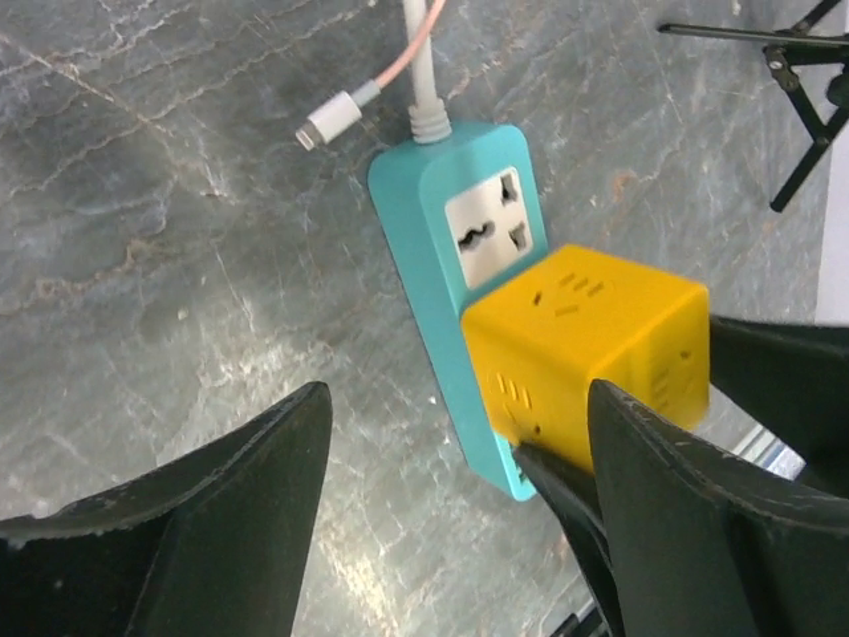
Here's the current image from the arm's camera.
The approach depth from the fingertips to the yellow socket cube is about 3 centimeters.
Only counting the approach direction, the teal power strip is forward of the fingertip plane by 7 centimeters.
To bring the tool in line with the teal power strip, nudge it left.
